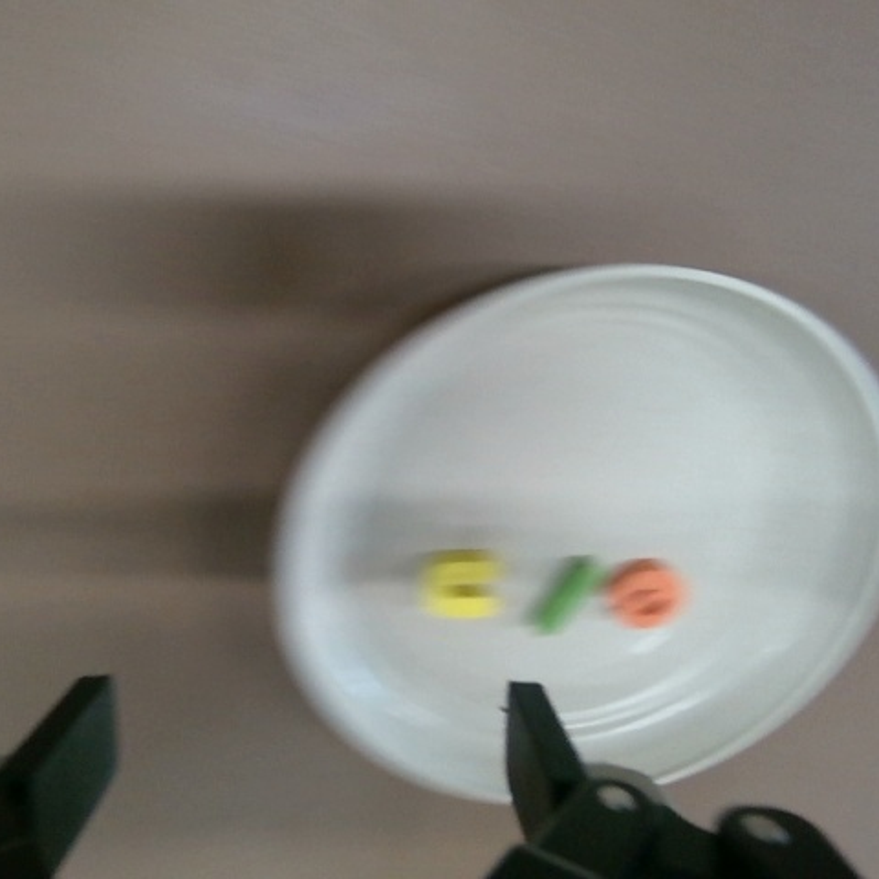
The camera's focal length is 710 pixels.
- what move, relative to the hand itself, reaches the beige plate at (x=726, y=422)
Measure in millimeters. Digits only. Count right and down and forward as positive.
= [131, -58, 74]
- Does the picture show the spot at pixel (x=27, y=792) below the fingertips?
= yes
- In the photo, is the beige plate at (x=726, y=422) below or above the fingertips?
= above
